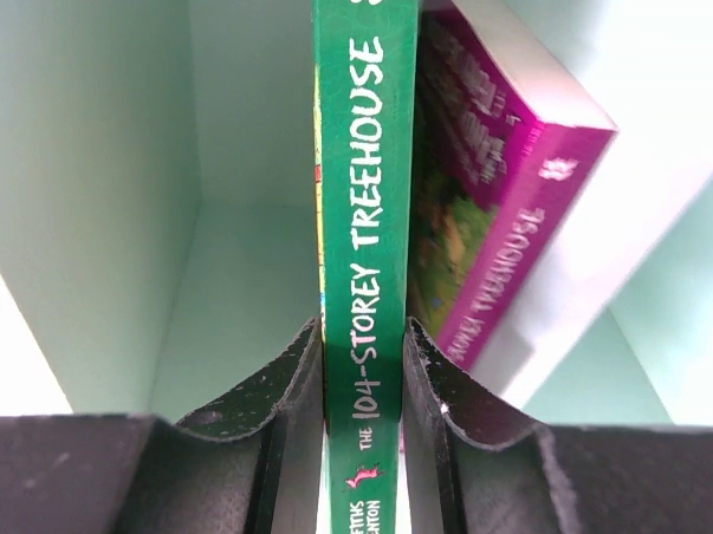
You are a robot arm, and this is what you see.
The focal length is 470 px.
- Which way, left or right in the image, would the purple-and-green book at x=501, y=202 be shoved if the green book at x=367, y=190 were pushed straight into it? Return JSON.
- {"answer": "right"}
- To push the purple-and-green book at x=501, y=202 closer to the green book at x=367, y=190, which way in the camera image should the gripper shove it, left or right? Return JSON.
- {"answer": "left"}
